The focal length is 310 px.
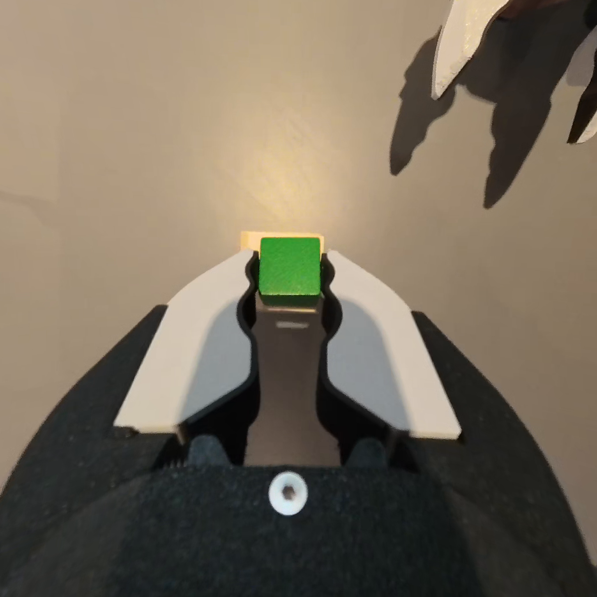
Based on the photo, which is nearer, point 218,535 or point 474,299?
point 218,535

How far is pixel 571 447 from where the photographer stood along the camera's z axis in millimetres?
271

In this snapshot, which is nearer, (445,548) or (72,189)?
(445,548)

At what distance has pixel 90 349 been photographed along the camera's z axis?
9.75 inches

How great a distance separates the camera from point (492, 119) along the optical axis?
0.783 feet

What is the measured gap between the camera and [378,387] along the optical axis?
0.239 ft

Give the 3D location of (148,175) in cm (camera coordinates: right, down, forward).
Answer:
(-11.6, -9.6, 23.4)

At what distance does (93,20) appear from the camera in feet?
0.720

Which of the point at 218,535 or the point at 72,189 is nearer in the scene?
the point at 218,535

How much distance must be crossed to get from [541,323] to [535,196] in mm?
101

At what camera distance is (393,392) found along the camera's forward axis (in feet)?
0.236

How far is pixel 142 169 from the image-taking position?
234mm

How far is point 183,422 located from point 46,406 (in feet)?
0.868

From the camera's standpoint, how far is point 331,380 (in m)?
0.074

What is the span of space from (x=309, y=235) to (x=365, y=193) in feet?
0.179

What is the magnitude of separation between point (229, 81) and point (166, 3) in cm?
7.4

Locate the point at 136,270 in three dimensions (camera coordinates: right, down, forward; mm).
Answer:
(-127, -23, 242)

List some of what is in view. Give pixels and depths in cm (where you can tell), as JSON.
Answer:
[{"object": "green cube", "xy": [290, 265], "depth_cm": 12.5}, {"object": "wooden cube", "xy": [249, 240]}]
